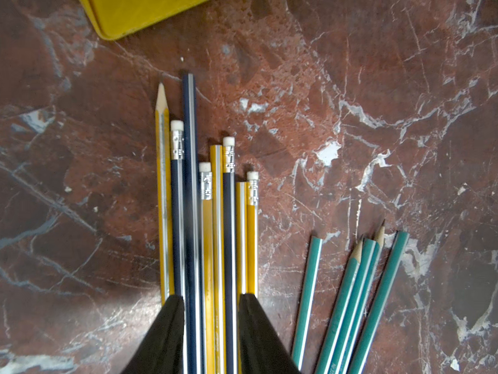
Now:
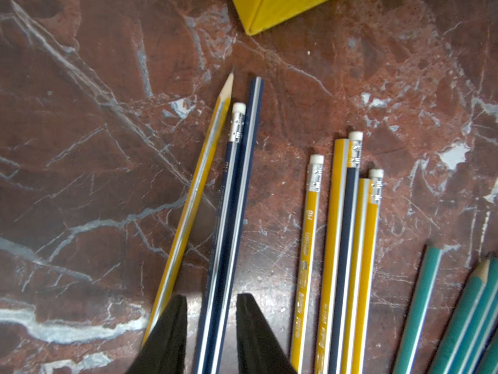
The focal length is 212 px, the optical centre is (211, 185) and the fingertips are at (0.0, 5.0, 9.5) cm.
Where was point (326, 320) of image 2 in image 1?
[218, 324]
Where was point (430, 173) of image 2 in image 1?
[310, 170]
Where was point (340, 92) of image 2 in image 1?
[219, 98]
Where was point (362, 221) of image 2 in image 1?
[243, 223]
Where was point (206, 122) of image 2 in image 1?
[71, 135]
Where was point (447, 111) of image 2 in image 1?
[320, 113]
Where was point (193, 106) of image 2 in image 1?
[52, 118]
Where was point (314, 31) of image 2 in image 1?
[186, 37]
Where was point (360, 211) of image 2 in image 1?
[239, 213]
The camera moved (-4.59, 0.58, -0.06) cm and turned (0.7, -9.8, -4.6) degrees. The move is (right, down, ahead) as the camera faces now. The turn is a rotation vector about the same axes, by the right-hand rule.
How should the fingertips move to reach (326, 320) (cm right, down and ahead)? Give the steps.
In image 1: (218, 324)
Lens distortion: small
With the camera's turn undone = (218, 324) rotated by (-0.7, 9.8, 4.6) degrees = (243, 332)
Shift in x = 243 − 326 = -83 px
Pixels from centre = 243 − 211 = 32 px
Depth = (focal length × move right − pixels from centre × move ahead) / shift = (212 × (-4.59) − 32 × (-0.06)) / (-83) = (-973.08 − (-1.92)) / (-83) = -971.16 / (-83) = 11.7 cm
Right of the camera ≈ 6.4 cm
Down from the camera ≈ 7.0 cm
From the fingertips = (right, down, depth) − fingertips = (6.4, 7.0, 11.7) − (0.0, 5.0, 9.5) = (6.4, 2.0, 2.2) cm
Between the fingers? no
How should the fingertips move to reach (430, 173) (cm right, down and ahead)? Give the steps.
In image 1: (310, 170)
Lens distortion: small
With the camera's turn undone = (310, 170) rotated by (-0.7, 9.8, 4.6) degrees = (359, 182)
Shift in x = 359 − 430 = -71 px
Pixels from centre = 359 − 211 = 148 px
Depth = (focal length × move right − pixels from centre × move ahead) / shift = (212 × (-4.59) − 148 × (-0.06)) / (-71) = (-973.08 − (-8.88)) / (-71) = -964.2 / (-71) = 13.6 cm
Right of the camera = (x − centre x) × depth / focal length = (430 − 211) × 13.6 / 212 = 14.0 cm
Down from the camera = (y − centre y) × depth / focal length = (173 − 185) × 13.6 / 212 = -0.8 cm
From the fingertips = (right, down, depth) − fingertips = (14.0, -0.8, 13.6) − (0.0, 5.0, 9.5) = (14.0, -5.8, 4.1) cm
Between the fingers? no
